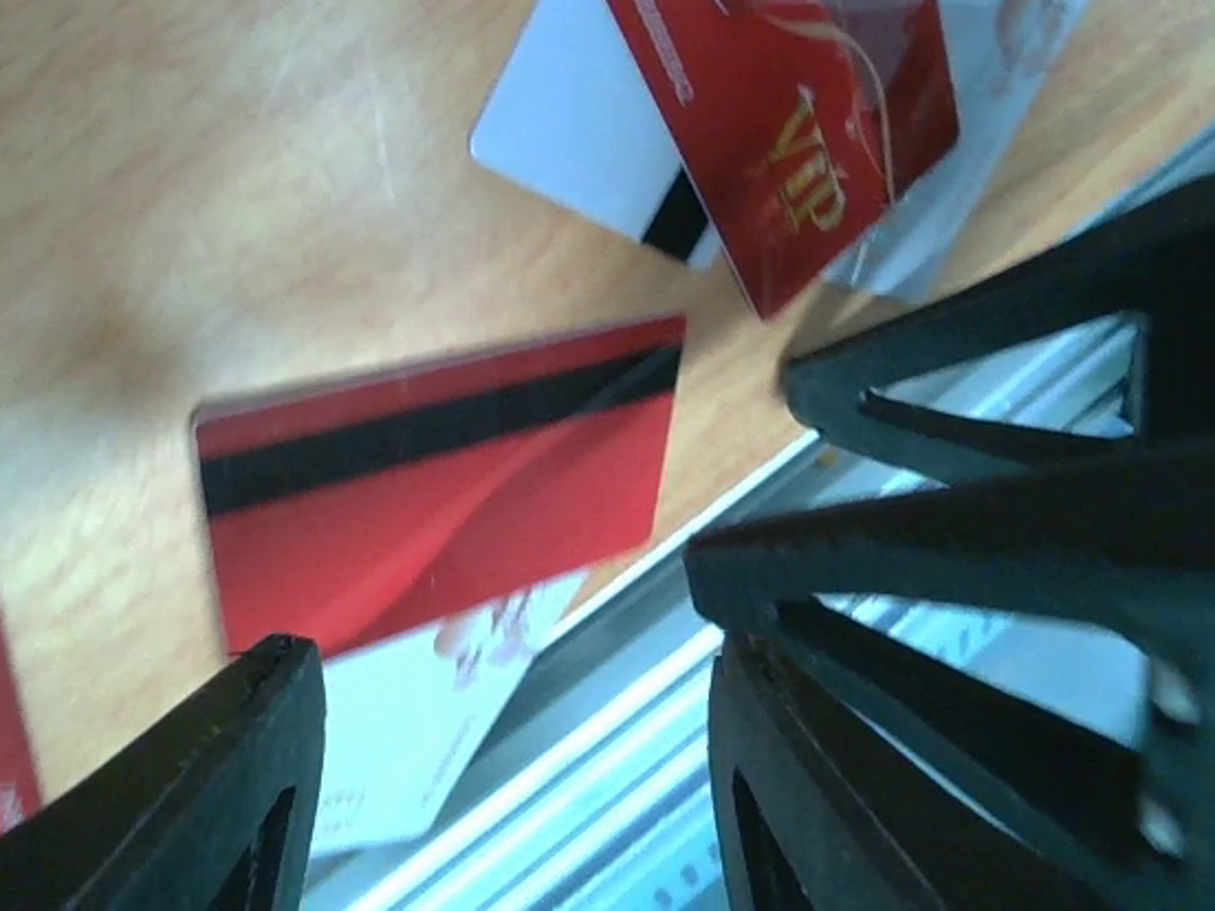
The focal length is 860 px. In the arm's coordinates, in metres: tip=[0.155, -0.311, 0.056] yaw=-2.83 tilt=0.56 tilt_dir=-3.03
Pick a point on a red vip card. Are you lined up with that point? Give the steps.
Red vip card: at (377, 505)
Where the gripper would land: (350, 454)
Gap right in the image ≈ 0.004 m
Gap up in the image ≈ -0.012 m
Image right, in the arm's axes = (cos(yaw), sin(yaw)) = (cos(-2.83), sin(-2.83)) = (-0.952, -0.307)
Image up, in the arm's axes = (-sin(yaw), cos(yaw)) = (0.307, -0.952)
Move = gap right · image right + gap up · image up = 0.004 · (-0.952, -0.307) + (-0.012) · (0.307, -0.952) = (-0.007, 0.010) m
Goal = tip + move = (0.155, -0.311) + (-0.007, 0.010) = (0.148, -0.301) m
Distance to move = √((-0.007)² + 0.010²) = 0.012 m
Lined up (within 0.02 m)? 0.012 < 0.02, so yes
